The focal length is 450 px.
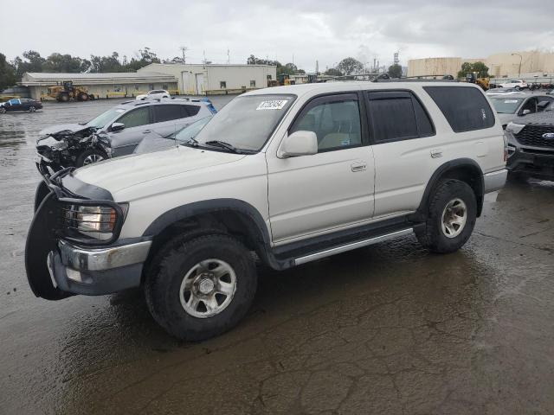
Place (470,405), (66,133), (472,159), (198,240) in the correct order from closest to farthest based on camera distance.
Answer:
(470,405) → (198,240) → (472,159) → (66,133)

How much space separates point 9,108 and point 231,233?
4668 centimetres

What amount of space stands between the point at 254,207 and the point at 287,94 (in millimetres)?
1242

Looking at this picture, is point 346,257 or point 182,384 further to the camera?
point 346,257

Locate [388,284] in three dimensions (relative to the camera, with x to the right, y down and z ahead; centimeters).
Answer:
(111, 77, 446)

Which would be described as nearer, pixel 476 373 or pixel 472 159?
pixel 476 373

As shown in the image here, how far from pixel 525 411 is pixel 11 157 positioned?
1545 cm

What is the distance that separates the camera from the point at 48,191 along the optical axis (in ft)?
13.9

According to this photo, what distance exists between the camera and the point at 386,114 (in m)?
4.50

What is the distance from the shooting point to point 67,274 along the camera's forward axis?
3.24 meters

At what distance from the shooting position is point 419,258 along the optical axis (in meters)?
5.14

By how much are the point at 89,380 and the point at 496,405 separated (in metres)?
2.67

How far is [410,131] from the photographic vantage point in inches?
183

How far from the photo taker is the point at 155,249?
3.42 metres

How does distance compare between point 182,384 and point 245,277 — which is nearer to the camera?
point 182,384

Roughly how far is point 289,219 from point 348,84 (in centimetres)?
160

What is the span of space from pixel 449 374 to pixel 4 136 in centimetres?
2380

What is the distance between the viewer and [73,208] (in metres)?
3.24

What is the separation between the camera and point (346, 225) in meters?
4.23

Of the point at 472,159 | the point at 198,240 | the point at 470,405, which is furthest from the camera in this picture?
the point at 472,159

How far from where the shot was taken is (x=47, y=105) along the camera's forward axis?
4984cm

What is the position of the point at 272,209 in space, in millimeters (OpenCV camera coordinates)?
(-40, 18, 3717)

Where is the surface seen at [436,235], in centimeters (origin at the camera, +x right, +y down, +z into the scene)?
(175, 31, 491)
